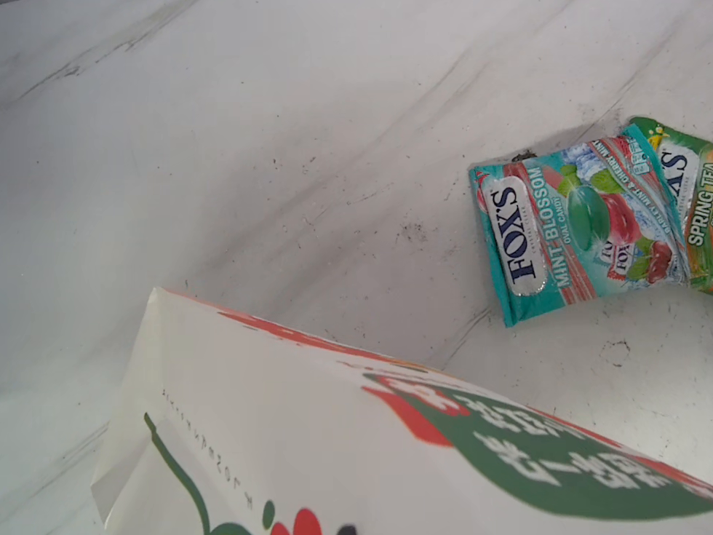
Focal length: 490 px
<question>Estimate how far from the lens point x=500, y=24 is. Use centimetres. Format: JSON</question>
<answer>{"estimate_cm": 47.5}</answer>
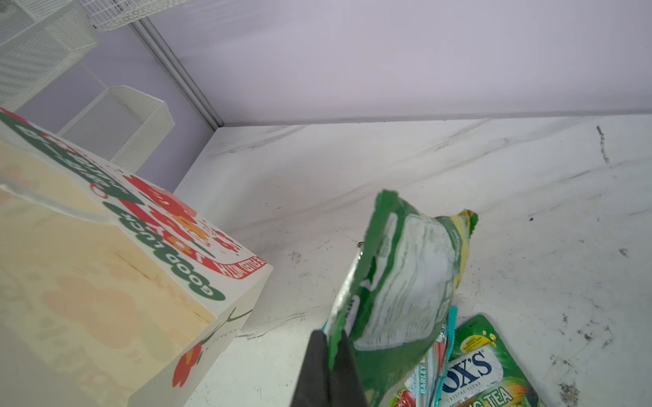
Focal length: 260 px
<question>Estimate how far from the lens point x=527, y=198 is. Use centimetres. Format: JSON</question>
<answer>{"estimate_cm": 37.1}</answer>
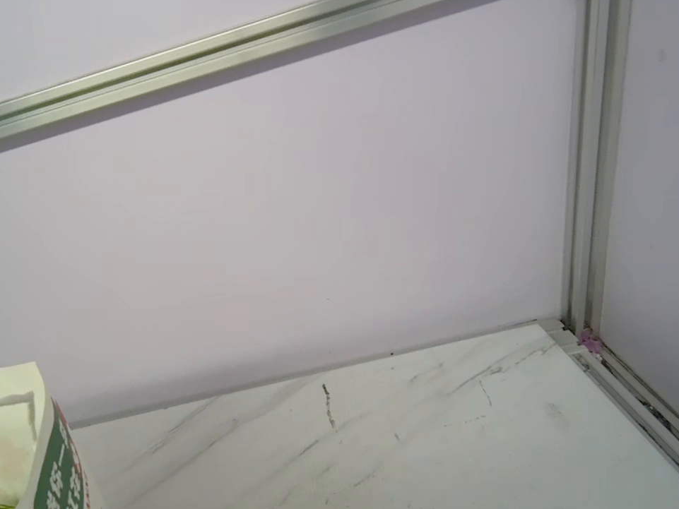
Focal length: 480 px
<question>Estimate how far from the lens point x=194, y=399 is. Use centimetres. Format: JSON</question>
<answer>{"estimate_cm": 64.6}</answer>
